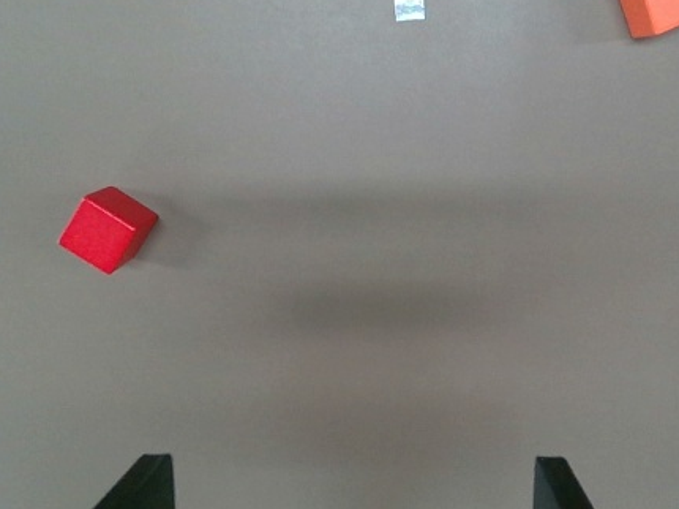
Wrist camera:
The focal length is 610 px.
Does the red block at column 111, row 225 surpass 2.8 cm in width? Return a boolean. true
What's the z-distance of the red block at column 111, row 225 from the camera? 49.0 cm
